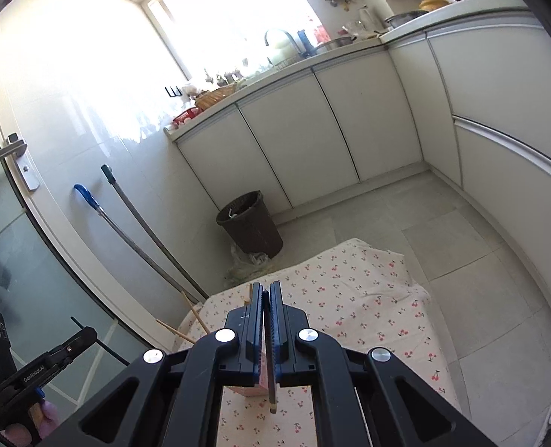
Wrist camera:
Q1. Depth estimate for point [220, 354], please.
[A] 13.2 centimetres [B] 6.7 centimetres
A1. B

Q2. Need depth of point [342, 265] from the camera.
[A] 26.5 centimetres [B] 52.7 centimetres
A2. B

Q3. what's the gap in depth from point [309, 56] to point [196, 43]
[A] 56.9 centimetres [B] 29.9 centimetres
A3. B

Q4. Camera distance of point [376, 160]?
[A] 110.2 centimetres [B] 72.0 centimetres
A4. A

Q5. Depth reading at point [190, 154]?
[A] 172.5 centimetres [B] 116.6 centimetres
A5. B

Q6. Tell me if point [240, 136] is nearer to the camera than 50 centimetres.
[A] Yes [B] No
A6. B

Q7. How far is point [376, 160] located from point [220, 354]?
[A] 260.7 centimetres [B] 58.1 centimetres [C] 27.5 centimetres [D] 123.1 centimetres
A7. D

